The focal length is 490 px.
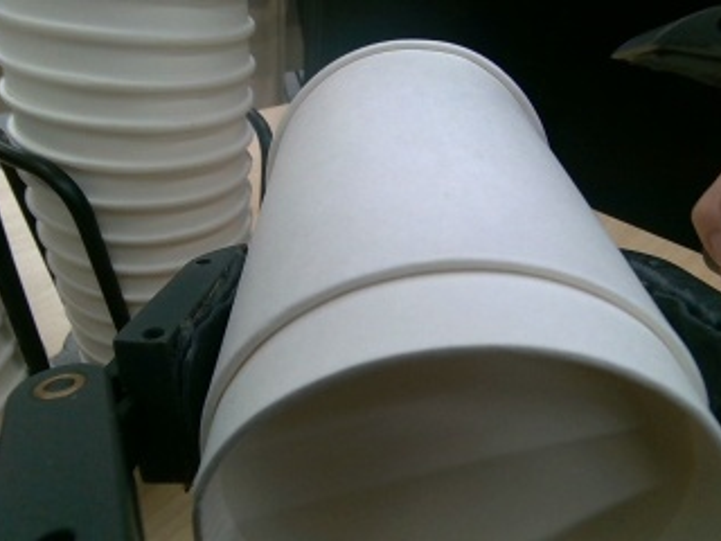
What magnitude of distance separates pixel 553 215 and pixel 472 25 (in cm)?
123.9

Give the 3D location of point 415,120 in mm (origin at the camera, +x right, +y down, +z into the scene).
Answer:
(10, -27, 88)

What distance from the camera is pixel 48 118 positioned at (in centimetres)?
15.6

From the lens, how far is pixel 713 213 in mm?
159

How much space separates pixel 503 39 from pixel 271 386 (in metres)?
1.208

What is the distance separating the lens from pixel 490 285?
0.057m

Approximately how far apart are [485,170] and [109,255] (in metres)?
0.157

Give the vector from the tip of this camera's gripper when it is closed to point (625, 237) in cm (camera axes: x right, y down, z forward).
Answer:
(21.8, -3.6, 30.4)

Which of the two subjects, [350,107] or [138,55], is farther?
[138,55]

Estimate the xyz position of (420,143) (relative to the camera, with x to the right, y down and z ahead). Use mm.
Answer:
(10, -21, 82)

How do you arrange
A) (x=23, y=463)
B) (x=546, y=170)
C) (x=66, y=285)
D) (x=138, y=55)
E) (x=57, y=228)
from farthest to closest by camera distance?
(x=66, y=285), (x=57, y=228), (x=138, y=55), (x=546, y=170), (x=23, y=463)

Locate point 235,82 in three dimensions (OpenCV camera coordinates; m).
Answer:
(-0.045, -0.068, 0.177)

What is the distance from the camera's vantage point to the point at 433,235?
0.205 feet

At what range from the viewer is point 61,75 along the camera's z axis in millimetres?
148

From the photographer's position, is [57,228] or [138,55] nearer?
[138,55]

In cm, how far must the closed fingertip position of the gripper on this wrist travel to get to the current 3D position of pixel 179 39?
11.1

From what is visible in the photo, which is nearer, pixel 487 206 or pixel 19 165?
pixel 487 206

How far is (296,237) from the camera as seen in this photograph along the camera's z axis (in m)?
0.074

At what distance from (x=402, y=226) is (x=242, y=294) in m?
0.028

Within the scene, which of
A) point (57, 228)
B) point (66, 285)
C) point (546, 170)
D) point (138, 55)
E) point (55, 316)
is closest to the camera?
point (546, 170)

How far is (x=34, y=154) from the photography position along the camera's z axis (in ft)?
0.545

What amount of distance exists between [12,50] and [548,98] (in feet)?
3.498

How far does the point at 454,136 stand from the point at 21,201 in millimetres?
203

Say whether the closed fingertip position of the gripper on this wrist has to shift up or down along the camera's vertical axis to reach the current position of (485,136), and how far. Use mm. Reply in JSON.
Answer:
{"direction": "up", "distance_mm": 31}

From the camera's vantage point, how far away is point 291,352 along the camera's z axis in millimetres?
59

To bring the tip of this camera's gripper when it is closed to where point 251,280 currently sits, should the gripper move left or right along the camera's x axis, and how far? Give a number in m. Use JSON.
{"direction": "left", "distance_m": 0.030}

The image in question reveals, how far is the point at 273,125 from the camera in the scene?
55.1 cm
